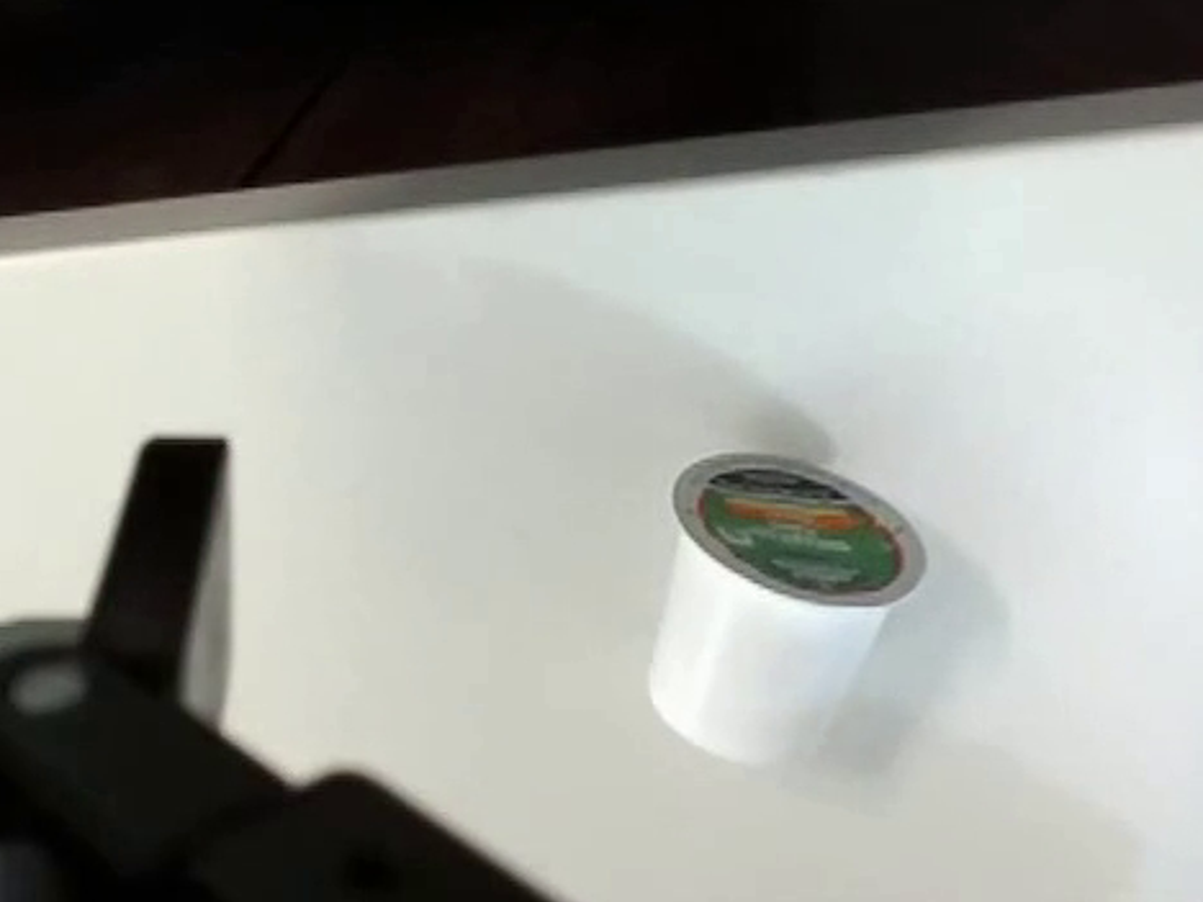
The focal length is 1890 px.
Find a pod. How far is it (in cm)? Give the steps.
Location: (777, 633)
Edge pixels: (769, 767), (809, 466)
Span in pixels = √((809 − 769)² + (767 − 466)²) = 304 px
Real span ≈ 6.0 cm
Depth = focal length × real span / span in pixels = 1890 × 6.0 / 304 = 37.3 cm
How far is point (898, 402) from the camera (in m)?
0.38
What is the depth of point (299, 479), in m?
0.40
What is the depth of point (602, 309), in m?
0.38
